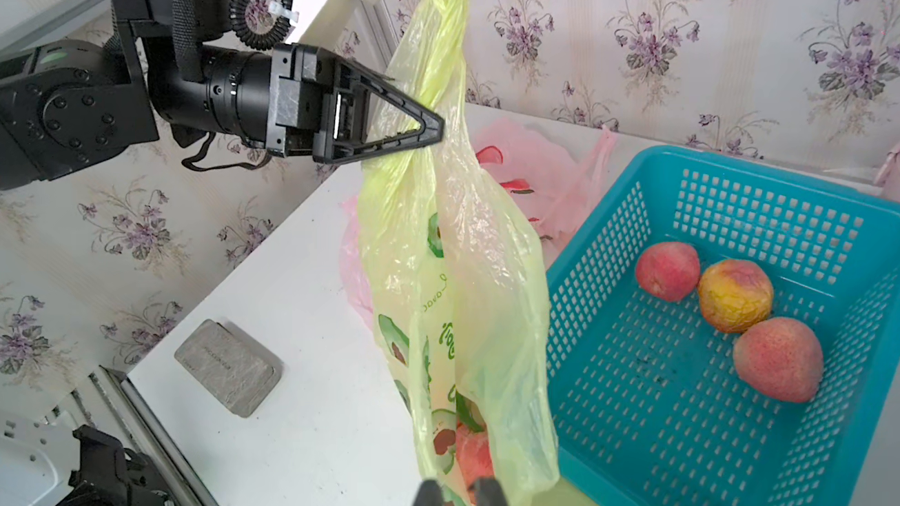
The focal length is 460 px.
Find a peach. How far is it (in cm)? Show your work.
Position in the image: (774, 353)
Opposite edges: (766, 395), (791, 318)
Span in the image = √((791 − 766)² + (395 − 318)²) = 81 px
Real span ≈ 6.8 cm
Distance from the camera = focal length × real span ÷ span in the image = 460 × 6.8 ÷ 81 = 38.6 cm
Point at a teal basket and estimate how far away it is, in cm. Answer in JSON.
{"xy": [724, 471], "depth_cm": 41.2}
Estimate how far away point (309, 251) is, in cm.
74.8
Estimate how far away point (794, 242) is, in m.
0.484
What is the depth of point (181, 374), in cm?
66.0
